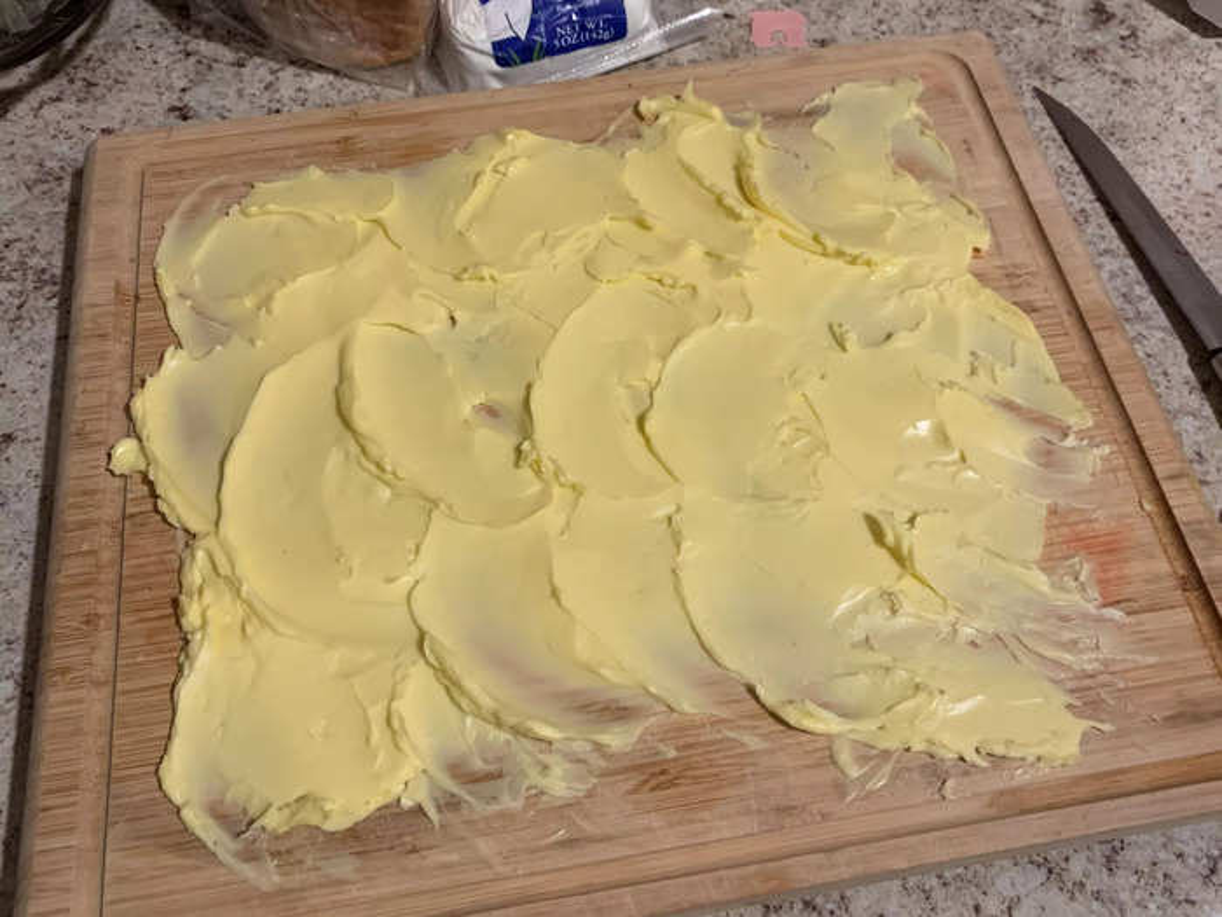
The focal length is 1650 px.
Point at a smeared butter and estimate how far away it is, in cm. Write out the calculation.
Pixel: (601, 465)
Opposite edges: (175, 521), (1076, 402)
Size in the image = √((1076 - 175)² + (521 - 402)²) = 909 px
Physical size ≈ 35.0 cm
Depth = focal length × physical size / size in the image = 1650 × 35.0 / 909 = 63.5 cm
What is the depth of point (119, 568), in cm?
63.4
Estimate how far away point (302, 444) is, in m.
0.634
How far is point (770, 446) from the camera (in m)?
0.642
